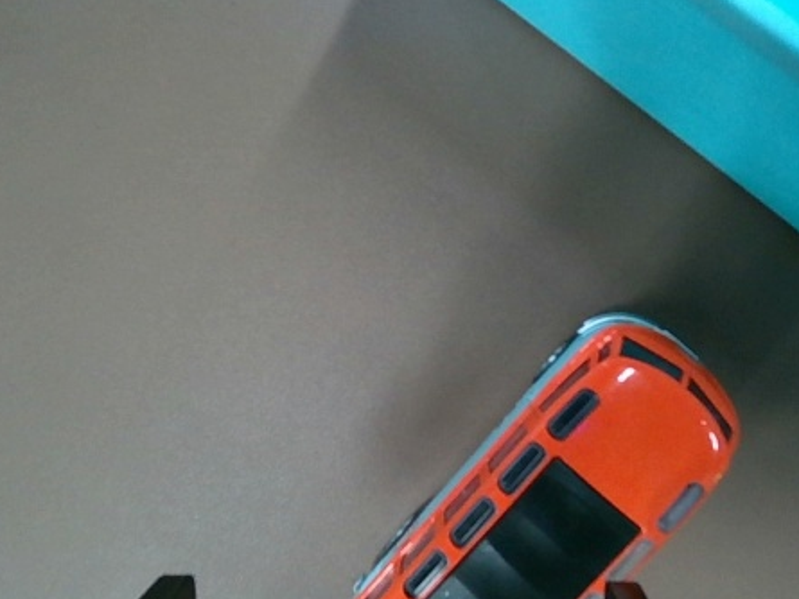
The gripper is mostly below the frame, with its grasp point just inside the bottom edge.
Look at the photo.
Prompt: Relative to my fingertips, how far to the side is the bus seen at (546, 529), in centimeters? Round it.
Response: 3 cm right.

